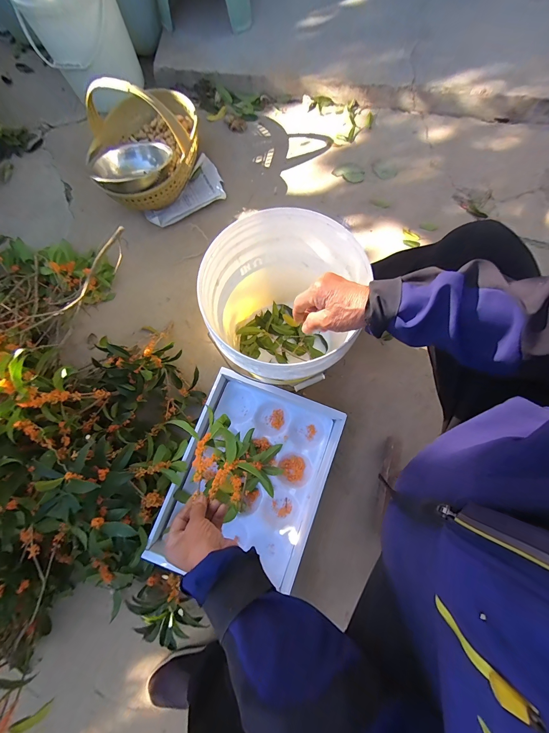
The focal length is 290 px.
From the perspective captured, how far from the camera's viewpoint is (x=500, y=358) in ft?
1.111

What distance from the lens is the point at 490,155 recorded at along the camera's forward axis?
1116 mm

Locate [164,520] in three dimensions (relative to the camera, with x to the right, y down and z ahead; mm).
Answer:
(-255, 357, 675)

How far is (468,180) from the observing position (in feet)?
3.465

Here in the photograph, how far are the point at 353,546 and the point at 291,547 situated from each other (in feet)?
0.557

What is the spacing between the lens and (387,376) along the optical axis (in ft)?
2.750

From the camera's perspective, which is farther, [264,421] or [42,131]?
[42,131]

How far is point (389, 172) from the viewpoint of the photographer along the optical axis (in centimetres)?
106.7

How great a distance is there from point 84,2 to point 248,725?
173.9 centimetres

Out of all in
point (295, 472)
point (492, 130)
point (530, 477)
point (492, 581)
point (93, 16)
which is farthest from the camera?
point (492, 130)

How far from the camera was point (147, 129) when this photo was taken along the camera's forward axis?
107.4cm

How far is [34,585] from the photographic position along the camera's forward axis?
0.569 meters

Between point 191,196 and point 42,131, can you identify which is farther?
point 42,131

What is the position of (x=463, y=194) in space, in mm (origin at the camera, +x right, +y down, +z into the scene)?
(680, -616, 1046)

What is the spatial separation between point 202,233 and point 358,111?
2.816ft

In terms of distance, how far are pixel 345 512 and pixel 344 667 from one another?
534 mm

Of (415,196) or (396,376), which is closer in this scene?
(396,376)

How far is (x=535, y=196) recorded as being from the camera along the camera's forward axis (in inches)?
40.89

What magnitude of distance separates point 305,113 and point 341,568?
1.594m

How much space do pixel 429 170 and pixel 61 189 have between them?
1.378 metres

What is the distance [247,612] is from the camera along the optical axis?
30.6 cm

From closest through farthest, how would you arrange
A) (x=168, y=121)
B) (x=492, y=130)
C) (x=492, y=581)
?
(x=492, y=581) < (x=168, y=121) < (x=492, y=130)

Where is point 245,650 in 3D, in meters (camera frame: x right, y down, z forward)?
(-0.028, 0.273, 0.281)
